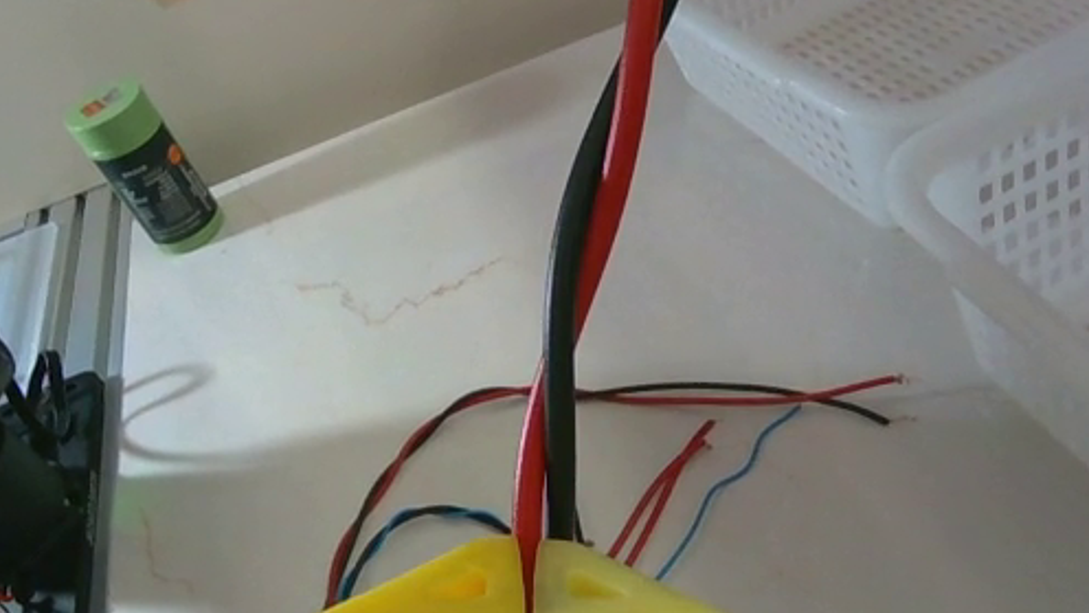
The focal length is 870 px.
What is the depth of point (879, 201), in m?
0.40
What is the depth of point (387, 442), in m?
0.42
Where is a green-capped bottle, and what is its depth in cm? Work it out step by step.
Position in the image: (143, 165)
Opposite edges: (96, 97), (204, 241)
Size in pixels = sqrt((204 - 96)^2 + (241 - 97)^2) = 180 px
Real size ≈ 11.1 cm
Depth = focal length * real size / size in pixels = 870 * 11.1 / 180 = 53.6 cm
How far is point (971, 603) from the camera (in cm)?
30.3
